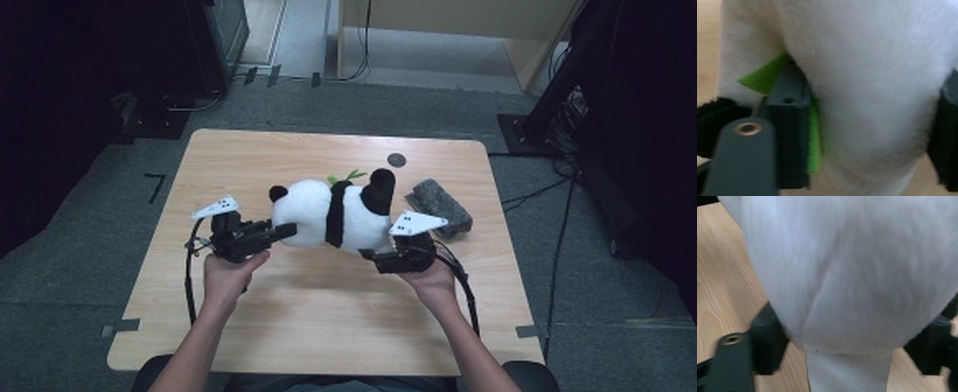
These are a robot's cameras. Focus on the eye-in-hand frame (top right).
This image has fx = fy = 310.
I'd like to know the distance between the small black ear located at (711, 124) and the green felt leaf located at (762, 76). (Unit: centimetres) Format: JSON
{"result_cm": 2.7}
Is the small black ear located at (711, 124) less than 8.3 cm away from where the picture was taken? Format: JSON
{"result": false}
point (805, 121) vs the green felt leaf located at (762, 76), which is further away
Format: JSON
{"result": "green felt leaf located at (762, 76)"}
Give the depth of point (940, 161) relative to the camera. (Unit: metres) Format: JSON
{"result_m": 0.088}
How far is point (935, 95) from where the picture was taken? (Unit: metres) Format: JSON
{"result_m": 0.088}
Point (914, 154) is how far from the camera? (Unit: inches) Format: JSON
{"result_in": 3.8}
